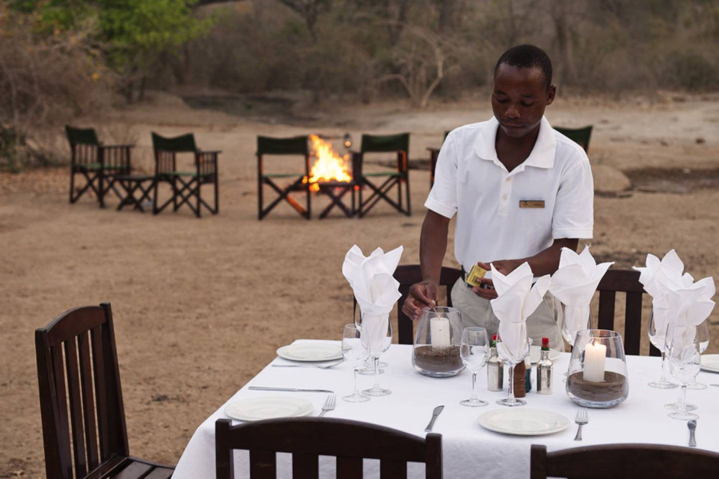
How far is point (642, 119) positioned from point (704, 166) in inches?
254

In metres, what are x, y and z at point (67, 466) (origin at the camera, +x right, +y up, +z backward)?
(-0.90, -0.70, -2.87)

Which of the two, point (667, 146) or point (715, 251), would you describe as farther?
point (667, 146)

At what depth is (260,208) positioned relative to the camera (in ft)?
40.4

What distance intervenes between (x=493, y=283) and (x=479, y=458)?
0.58 m

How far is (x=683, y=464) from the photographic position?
1.77 metres

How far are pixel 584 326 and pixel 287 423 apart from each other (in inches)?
50.5

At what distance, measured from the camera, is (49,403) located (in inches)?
111

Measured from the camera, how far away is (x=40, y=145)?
18.0m

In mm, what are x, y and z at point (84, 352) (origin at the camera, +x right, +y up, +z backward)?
(-925, -380, -3119)

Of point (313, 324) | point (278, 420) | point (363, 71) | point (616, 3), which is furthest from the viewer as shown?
point (616, 3)

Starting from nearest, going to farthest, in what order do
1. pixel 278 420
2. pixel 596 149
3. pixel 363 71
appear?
pixel 278 420 → pixel 596 149 → pixel 363 71

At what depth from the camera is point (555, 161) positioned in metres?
3.30

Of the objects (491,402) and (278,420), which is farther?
(491,402)

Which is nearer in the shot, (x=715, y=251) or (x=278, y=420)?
(x=278, y=420)

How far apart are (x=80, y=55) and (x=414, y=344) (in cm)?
1595

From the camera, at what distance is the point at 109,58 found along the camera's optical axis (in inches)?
1083

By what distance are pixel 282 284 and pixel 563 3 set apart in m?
30.0

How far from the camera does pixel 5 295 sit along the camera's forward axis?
816cm

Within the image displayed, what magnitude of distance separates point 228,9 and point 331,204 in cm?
3317

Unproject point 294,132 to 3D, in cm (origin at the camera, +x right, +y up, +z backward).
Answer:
(-179, 297, -2573)

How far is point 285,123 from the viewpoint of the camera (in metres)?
30.4

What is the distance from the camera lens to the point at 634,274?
12.3 feet
